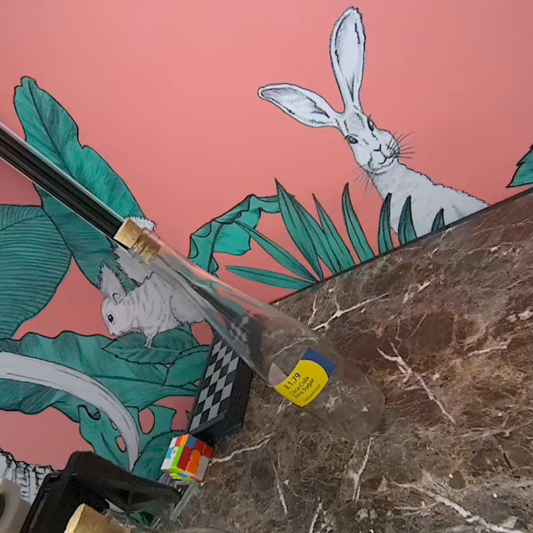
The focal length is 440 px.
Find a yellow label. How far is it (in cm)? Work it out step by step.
Position in the image: (315, 369)
Edge pixels: (289, 399), (325, 358)
Span in the image = √((325 - 289)² + (399 - 358)²) = 55 px
True span ≈ 5.6 cm
Distance = focal length · true span / span in the image = 440 · 5.6 / 55 = 44.8 cm
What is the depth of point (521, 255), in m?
0.494
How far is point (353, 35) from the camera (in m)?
0.502
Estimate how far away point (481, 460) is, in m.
0.401
